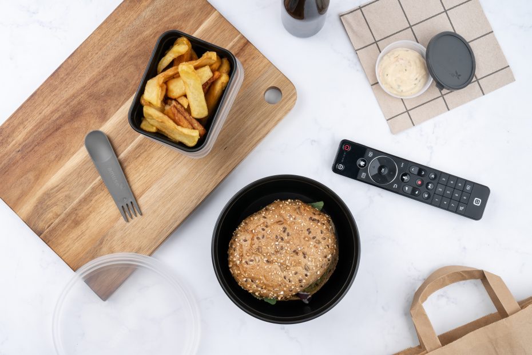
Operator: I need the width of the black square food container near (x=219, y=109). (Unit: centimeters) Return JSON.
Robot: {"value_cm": 9.7}
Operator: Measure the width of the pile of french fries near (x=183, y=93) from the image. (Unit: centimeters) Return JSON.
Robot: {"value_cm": 9.1}
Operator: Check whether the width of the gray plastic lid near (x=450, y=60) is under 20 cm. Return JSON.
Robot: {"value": true}
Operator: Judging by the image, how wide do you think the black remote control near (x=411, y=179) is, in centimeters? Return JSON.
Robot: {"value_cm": 3.9}
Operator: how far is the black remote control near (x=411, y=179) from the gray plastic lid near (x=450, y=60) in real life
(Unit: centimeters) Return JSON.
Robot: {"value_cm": 14.1}
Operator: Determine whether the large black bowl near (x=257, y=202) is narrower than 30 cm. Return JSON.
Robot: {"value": true}
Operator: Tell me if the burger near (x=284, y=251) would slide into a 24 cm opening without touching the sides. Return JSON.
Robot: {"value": true}
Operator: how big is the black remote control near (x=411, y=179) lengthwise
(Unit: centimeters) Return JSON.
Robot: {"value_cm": 17.9}
